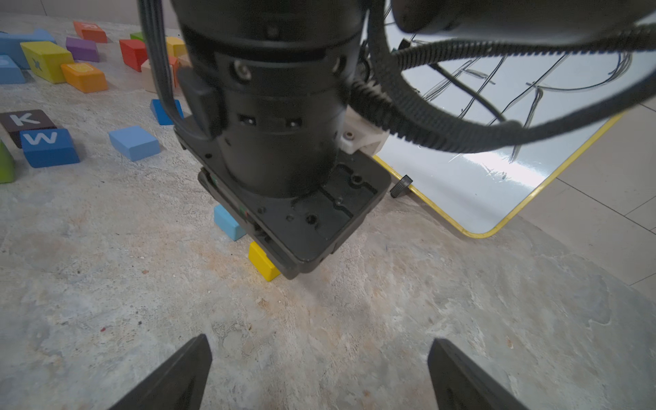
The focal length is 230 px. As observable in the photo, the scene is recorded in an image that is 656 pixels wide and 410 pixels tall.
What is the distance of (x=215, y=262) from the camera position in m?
0.191

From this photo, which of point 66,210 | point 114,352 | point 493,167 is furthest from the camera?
point 493,167

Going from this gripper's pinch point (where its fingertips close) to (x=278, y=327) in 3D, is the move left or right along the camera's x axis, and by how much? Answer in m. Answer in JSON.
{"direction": "left", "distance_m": 0.029}

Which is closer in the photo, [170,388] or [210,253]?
[170,388]

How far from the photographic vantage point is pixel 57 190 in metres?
0.192

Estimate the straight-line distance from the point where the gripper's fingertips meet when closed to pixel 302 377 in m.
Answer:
0.079

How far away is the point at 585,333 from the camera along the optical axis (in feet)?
0.888

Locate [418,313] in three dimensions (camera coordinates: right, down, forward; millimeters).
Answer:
(96, 84, 218)

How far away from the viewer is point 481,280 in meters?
0.276

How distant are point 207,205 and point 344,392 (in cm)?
18.9

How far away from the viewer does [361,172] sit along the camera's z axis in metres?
0.116

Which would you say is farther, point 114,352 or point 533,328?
point 533,328

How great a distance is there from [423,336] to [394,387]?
0.175 ft

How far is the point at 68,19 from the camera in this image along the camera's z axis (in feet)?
1.371

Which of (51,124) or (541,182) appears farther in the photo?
(541,182)

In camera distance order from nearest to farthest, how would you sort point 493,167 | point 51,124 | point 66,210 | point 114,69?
point 66,210
point 51,124
point 493,167
point 114,69

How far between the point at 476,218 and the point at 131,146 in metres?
0.399

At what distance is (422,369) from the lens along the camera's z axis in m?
0.184

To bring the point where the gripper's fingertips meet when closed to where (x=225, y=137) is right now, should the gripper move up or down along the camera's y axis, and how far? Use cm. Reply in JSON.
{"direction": "up", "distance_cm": 7.8}

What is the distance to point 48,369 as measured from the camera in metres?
0.123

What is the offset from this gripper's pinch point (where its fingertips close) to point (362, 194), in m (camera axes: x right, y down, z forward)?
(0.022, -0.061, 0.019)

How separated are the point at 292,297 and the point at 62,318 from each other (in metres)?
0.144

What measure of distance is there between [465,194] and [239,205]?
0.301m

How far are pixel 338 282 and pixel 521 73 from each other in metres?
0.316

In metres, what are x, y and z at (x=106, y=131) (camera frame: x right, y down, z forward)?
(-0.233, -0.090, 0.254)

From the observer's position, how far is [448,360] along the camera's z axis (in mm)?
82

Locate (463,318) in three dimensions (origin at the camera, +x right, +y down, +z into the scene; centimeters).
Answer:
(14.7, 9.4, 23.0)
